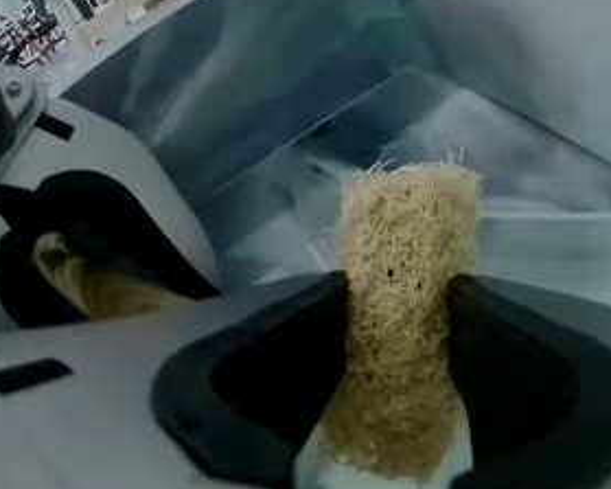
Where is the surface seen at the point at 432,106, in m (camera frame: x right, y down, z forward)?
(0.092, -0.099, 0.216)

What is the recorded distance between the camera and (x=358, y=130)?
0.236m

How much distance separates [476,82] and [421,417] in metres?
0.207

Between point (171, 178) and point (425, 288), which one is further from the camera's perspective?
point (171, 178)

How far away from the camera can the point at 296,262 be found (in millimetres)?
206

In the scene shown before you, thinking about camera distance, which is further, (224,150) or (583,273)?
(224,150)

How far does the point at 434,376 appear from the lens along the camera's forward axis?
0.102 m

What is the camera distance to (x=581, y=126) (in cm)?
13.3

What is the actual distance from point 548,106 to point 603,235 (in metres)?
0.088

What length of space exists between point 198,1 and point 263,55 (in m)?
0.055

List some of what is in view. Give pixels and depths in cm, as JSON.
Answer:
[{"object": "scrubber", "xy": [412, 226], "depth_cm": 9.9}]

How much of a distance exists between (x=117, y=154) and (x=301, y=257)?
113 mm

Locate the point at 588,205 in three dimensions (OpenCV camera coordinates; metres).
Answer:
(0.149, -0.010, 0.139)

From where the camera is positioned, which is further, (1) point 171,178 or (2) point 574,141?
(1) point 171,178

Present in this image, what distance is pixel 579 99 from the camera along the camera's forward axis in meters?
0.121

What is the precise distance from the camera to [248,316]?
0.079 metres

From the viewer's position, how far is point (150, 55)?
172 mm

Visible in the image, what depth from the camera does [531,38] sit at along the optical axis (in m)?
0.118
